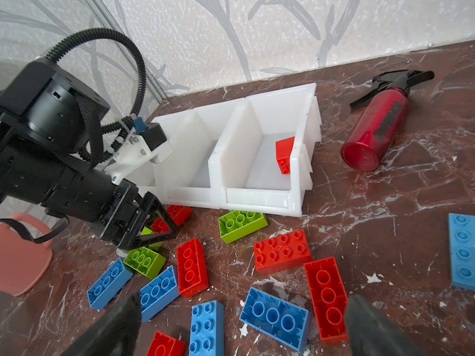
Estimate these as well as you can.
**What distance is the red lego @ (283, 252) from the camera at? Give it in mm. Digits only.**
261

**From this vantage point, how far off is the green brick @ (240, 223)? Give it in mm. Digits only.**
316

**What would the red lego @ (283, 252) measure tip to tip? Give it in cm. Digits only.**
6.3

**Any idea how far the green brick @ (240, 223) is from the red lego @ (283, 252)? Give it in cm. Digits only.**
7.6

